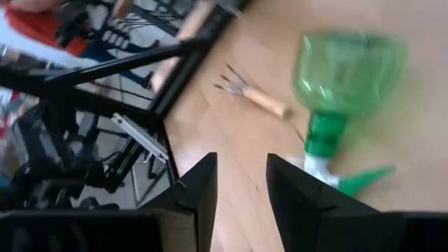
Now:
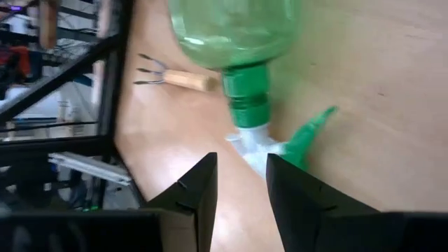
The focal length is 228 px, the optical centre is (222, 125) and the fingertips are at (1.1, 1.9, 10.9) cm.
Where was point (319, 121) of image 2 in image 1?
[373, 173]
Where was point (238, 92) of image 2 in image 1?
[318, 129]
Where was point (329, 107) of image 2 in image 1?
[384, 165]
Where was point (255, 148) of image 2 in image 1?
[314, 173]
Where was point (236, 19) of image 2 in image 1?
[340, 79]
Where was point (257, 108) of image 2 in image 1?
[326, 145]
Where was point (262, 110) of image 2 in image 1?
[330, 148]
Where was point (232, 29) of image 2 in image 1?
[334, 84]
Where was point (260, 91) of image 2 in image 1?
[334, 135]
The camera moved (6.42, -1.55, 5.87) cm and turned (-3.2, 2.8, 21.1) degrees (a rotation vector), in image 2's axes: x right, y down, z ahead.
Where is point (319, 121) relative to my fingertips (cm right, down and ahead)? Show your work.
Same point in image 1: (373, 173)
Lens distortion: small
Corrected for the turn = (373, 173) rotated by (3.2, -2.8, -21.1) degrees = (362, 105)
Shift in x = 362 − 319 = 43 px
Pixels from centre = 362 − 222 = 140 px
Depth = (focal length × move right − pixels from centre × move ahead) ÷ shift = (228 × 6.42 − 140 × 5.87) ÷ 43 = (1463.76 − 821.8) ÷ 43 = 641.96 ÷ 43 = 14.9 cm
Right of the camera = (x − centre x) × depth ÷ focal length = (319 − 222) × 14.9 ÷ 228 = 6.3 cm
Down from the camera = (y − centre y) × depth ÷ focal length = (121 − 125) × 14.9 ÷ 228 = -0.3 cm
From the fingertips = (right, down, depth) − fingertips = (6.3, -0.3, 14.9) − (1.1, 1.9, 10.9) = (5.2, -2.2, 4.0) cm
Would closing now pinch that exact spot? no
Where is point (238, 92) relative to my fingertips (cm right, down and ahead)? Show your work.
Same point in image 1: (318, 129)
Lens distortion: small
Corrected for the turn = (318, 129) rotated by (3.2, -2.8, -21.1) degrees = (299, 84)
Shift in x = 299 − 238 = 61 px
Pixels from centre = 299 − 222 = 77 px
Depth = (focal length × move right − pixels from centre × move ahead) ÷ shift = (228 × 6.42 − 77 × 5.87) ÷ 61 = (1463.76 − 451.99) ÷ 61 = 1011.77 ÷ 61 = 16.6 cm
Right of the camera = (x − centre x) × depth ÷ focal length = (238 − 222) × 16.6 ÷ 228 = 1.2 cm
Down from the camera = (y − centre y) × depth ÷ focal length = (92 − 125) × 16.6 ÷ 228 = -2.4 cm
From the fingertips = (right, down, depth) − fingertips = (1.2, -2.4, 16.6) − (1.1, 1.9, 10.9) = (0.1, -4.3, 5.7) cm
Would closing now pinch that exact spot? no
